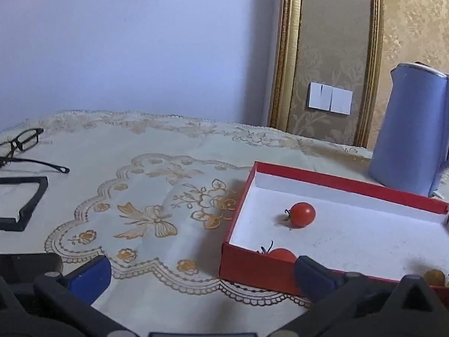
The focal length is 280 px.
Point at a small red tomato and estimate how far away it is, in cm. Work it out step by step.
Pixel: (301, 214)
Endpoints: (294, 204), (307, 225)
Span in pixels = √((307 − 294)² + (225 − 204)²) = 25 px
True span ≈ 2.5 cm
Distance from the camera = focal length × true span ÷ span in pixels = 280 × 2.5 ÷ 25 = 28.0 cm
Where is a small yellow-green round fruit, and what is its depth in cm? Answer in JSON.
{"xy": [434, 276], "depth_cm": 17.9}
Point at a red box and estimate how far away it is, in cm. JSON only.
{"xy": [359, 215], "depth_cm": 30.2}
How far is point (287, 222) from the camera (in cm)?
28.1
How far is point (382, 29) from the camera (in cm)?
73.1
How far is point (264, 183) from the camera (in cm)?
34.9
